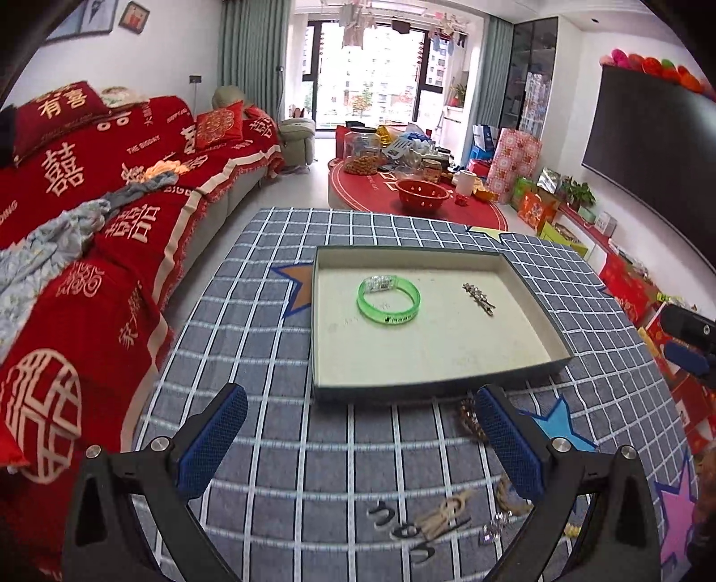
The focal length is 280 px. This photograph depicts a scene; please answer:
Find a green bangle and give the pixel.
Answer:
(388, 298)

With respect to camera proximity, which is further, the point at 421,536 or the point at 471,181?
the point at 471,181

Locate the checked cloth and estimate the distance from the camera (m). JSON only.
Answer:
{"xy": [269, 447], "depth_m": 0.199}

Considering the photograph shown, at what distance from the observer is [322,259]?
37.0cm

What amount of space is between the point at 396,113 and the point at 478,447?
4.914 m

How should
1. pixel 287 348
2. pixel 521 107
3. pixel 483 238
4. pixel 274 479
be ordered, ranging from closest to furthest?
pixel 274 479
pixel 287 348
pixel 483 238
pixel 521 107

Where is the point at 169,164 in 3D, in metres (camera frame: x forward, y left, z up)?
(0.998, 0.957, 0.711)

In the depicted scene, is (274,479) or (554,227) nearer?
(274,479)

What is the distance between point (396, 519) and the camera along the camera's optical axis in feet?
0.535

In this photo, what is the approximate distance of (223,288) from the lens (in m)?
0.334

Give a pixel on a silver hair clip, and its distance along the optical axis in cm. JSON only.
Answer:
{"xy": [479, 298], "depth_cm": 34.8}

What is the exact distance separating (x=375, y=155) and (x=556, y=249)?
96.6 cm

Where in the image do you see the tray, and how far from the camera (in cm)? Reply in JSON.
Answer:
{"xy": [514, 321], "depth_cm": 33.0}

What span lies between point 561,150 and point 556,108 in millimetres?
457

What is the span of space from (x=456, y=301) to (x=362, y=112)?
4670 millimetres

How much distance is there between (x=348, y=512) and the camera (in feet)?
0.544

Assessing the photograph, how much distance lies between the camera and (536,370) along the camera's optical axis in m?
0.243

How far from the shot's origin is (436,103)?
363.5cm

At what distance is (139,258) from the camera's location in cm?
63.6

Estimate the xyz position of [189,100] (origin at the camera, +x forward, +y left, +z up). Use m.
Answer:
(1.659, 1.617, 1.937)

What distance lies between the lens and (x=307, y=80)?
3299 mm
